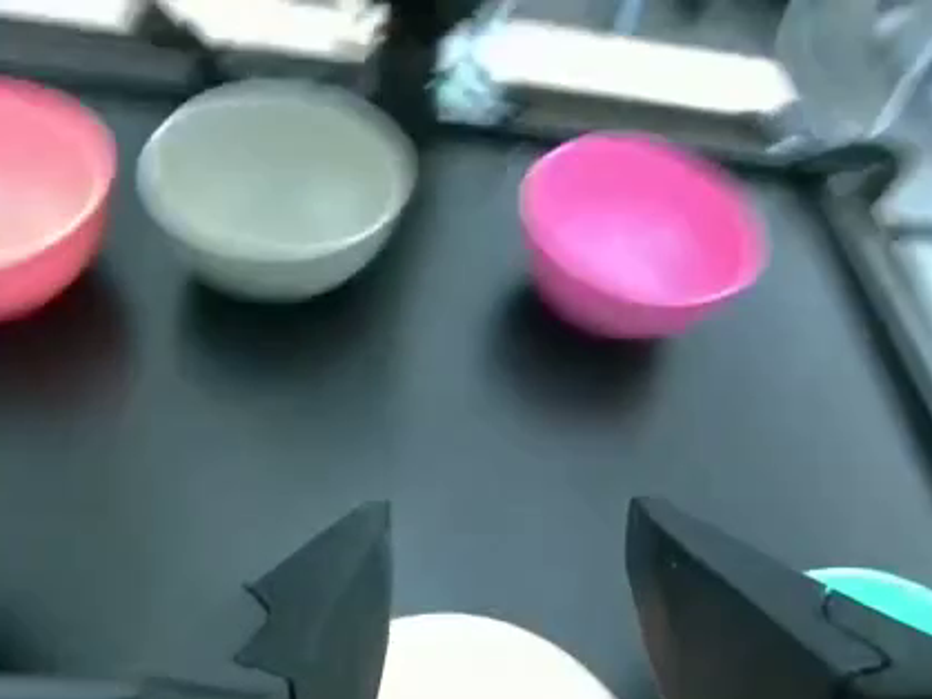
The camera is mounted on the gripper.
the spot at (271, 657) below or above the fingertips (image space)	below
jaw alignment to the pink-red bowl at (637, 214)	5.0 inches to the right / 0.1 inches up
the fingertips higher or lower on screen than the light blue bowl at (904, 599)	higher
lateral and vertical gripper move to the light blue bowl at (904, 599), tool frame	8.1 inches to the right / 5.8 inches down
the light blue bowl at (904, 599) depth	13.1 inches
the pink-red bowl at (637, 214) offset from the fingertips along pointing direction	16.8 inches
